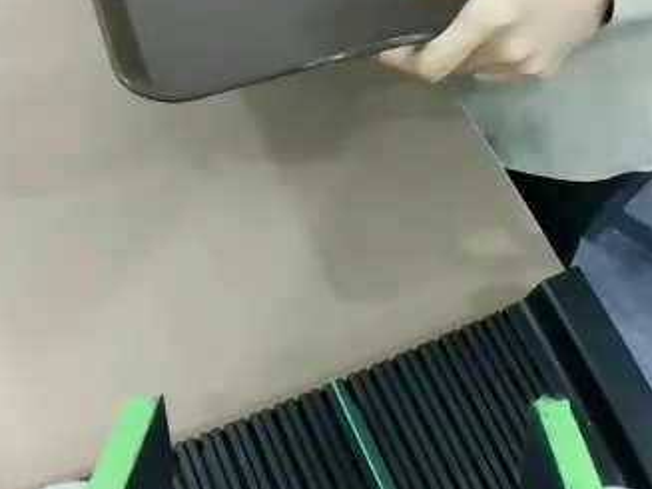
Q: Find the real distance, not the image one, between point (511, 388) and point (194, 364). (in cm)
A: About 19.8 cm
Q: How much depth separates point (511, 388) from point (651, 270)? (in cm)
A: About 104.9 cm
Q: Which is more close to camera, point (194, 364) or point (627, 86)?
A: Point (194, 364)
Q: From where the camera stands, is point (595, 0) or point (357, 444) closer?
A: Point (595, 0)
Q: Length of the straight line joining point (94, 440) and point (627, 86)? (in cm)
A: About 45.9 cm
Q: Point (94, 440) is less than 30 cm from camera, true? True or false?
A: False
